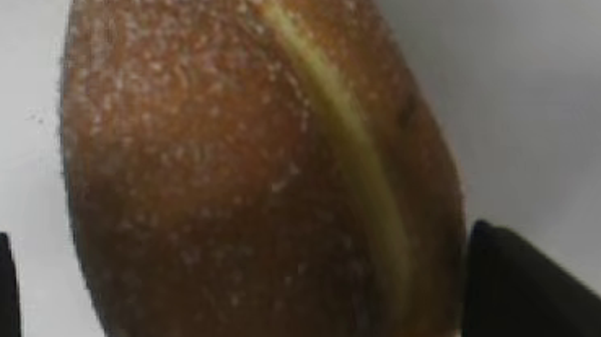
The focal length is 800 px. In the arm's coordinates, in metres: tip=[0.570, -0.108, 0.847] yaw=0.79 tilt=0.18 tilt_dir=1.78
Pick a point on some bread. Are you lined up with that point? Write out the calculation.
Bread: at (246, 196)
Going straight down, the gripper lands at: (242, 284)
Offset right in the picture ≈ 0.000 m
Offset up in the picture ≈ 0.016 m
Picture right, in the arm's axes = (cos(yaw), sin(yaw)) = (cos(0.79), sin(0.79)) = (0.704, 0.710)
Picture up, in the arm's axes = (-sin(yaw), cos(yaw)) = (-0.710, 0.704)
Move = offset right × picture right + offset up × picture up = 0.000 × (0.704, 0.710) + 0.016 × (-0.710, 0.704) = (-0.011, 0.011) m
Target = tip + move = (0.570, -0.108) + (-0.011, 0.011) = (0.559, -0.097) m
Length of the move = √((-0.011)² + 0.011²) = 0.016 m
Lined up (within 0.02 m)? 0.016 < 0.02, so yes
